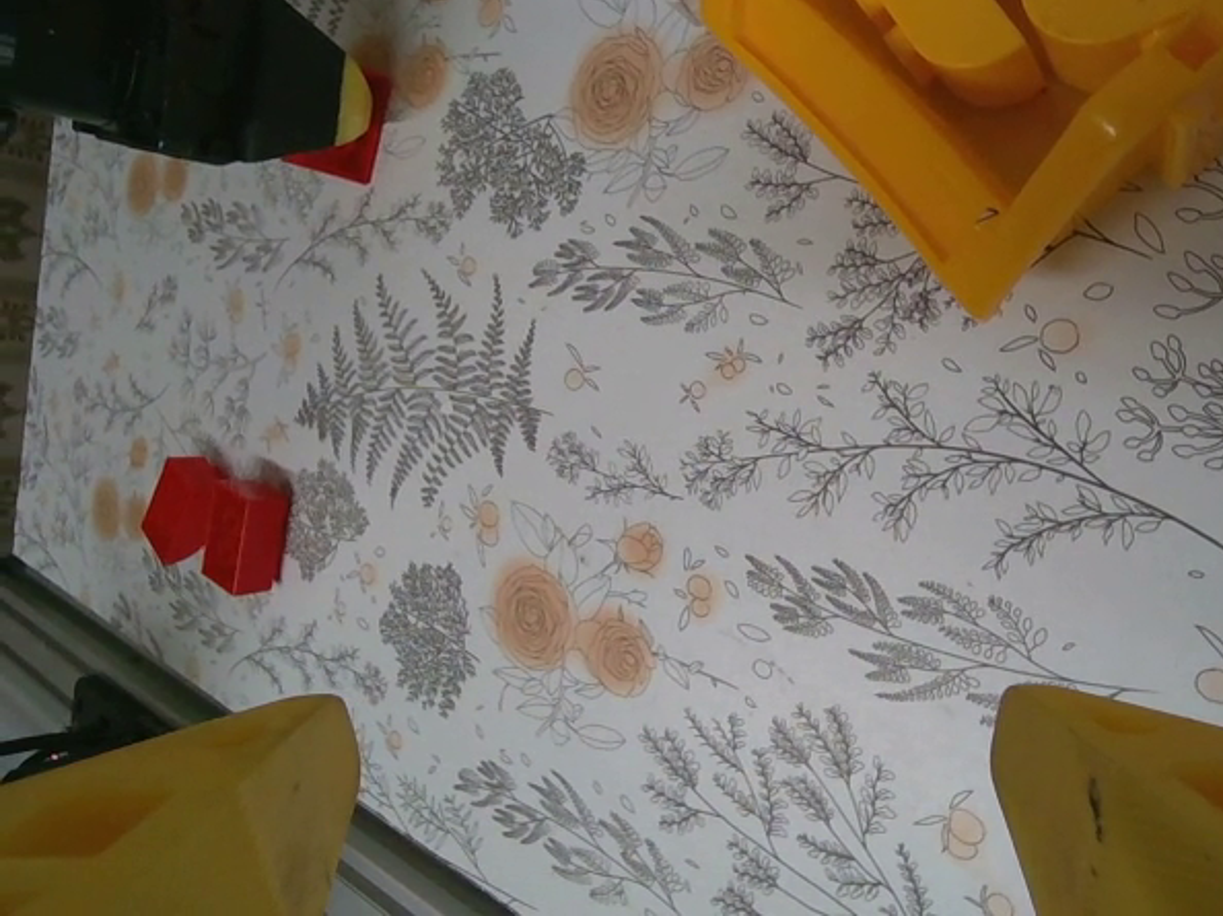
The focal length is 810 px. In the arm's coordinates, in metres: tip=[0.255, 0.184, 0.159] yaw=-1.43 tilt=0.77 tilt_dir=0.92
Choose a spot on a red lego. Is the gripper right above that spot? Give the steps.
Red lego: at (176, 523)
Spot straight below the gripper: (977, 584)
Offset right in the image ≈ -0.383 m
Offset up in the image ≈ 0.012 m
Image right, in the arm's axes = (cos(yaw), sin(yaw)) = (cos(-1.43), sin(-1.43)) = (0.140, -0.990)
Image up, in the arm's axes = (-sin(yaw), cos(yaw)) = (0.990, 0.140)
Move = offset right × image right + offset up × image up = -0.383 × (0.140, -0.990) + 0.012 × (0.990, 0.140) = (-0.042, 0.381) m
Target = tip + move = (0.255, 0.184) + (-0.042, 0.381) = (0.213, 0.565) m
Distance to move = √((-0.042)² + 0.381²) = 0.383 m
Lined up (within 0.02 m)? 0.383 ≥ 0.02, so no
